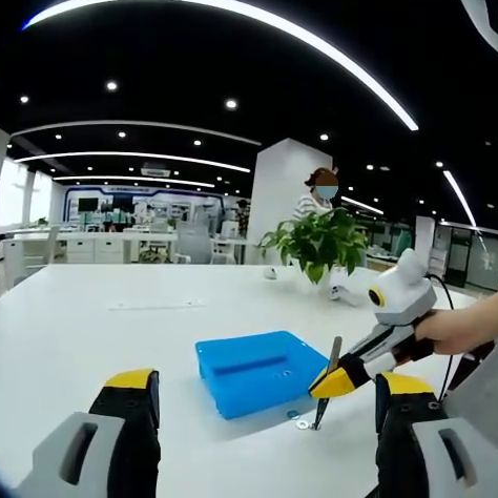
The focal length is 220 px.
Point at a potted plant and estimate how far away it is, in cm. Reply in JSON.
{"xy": [326, 241], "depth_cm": 73.0}
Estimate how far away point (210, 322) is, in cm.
50.1
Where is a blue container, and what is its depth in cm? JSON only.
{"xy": [255, 372], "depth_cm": 32.8}
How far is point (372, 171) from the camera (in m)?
3.78
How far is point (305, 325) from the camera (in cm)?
54.9
